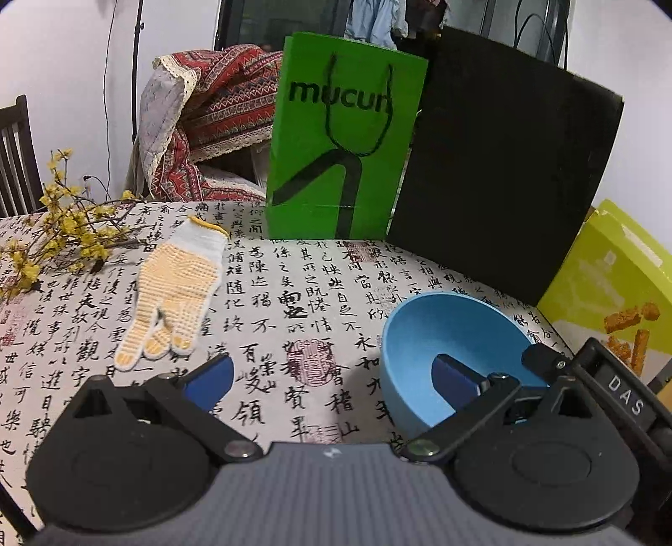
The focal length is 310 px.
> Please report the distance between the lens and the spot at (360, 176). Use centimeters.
About 39.2 cm.
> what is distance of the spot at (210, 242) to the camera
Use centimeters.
Roughly 35.5 cm.
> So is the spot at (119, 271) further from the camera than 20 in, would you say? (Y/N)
N
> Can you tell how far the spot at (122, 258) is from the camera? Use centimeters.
I'd say 33.6 cm.
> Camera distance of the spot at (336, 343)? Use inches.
The depth is 11.7 in.
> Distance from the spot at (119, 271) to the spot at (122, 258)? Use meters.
Just about 0.028 m.
